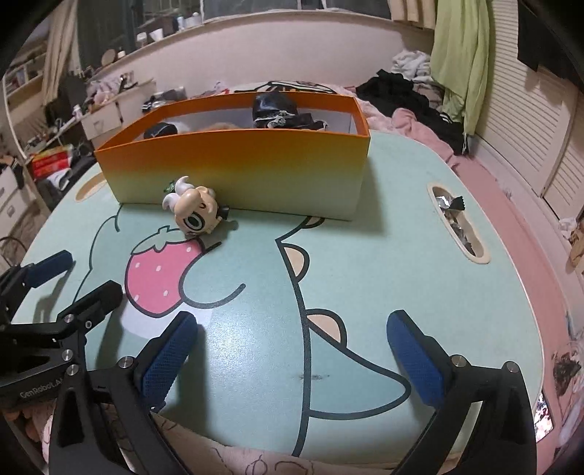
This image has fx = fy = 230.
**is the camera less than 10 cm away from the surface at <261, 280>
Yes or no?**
No

